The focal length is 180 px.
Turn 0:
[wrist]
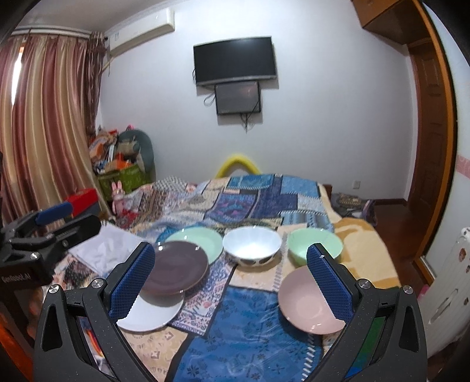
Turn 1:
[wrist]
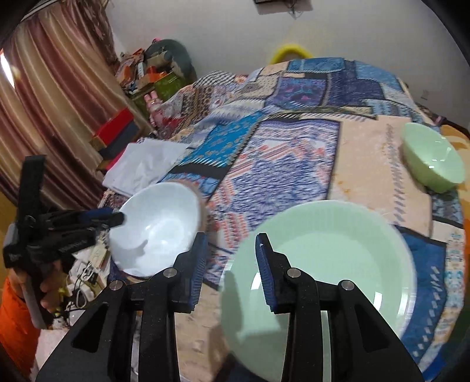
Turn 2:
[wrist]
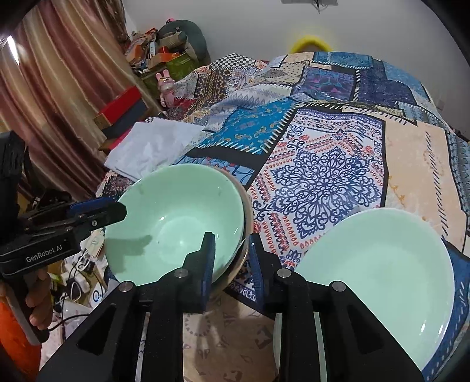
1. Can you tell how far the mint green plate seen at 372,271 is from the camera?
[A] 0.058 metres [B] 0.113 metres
B
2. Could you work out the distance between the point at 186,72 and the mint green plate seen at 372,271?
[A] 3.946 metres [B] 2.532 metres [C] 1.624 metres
C
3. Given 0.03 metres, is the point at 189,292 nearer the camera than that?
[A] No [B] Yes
A
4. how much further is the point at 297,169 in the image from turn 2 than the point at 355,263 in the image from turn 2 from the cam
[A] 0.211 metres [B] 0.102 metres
B
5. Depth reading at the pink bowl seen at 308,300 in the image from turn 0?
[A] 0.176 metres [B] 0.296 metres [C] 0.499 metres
B
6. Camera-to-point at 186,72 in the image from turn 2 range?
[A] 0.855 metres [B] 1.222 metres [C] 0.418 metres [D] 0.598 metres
B
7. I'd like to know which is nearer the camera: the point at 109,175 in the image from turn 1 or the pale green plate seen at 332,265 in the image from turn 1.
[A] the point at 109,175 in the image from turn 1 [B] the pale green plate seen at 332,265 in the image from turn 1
B
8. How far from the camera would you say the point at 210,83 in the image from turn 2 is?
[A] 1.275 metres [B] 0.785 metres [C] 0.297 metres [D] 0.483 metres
B
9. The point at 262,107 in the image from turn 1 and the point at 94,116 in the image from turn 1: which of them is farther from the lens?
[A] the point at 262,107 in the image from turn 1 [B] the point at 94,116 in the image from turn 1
B
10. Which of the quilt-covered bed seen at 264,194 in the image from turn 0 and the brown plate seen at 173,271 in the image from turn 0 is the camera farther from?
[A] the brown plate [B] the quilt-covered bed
B
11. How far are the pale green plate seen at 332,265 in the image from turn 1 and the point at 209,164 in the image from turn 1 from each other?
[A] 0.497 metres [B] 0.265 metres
B
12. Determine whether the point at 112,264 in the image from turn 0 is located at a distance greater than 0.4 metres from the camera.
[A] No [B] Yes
B
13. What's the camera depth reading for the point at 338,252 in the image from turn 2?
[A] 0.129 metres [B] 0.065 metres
A
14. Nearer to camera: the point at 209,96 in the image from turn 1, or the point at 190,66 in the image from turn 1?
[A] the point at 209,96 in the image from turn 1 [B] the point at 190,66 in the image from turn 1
A
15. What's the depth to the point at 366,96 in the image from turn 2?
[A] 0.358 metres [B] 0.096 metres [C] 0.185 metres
A
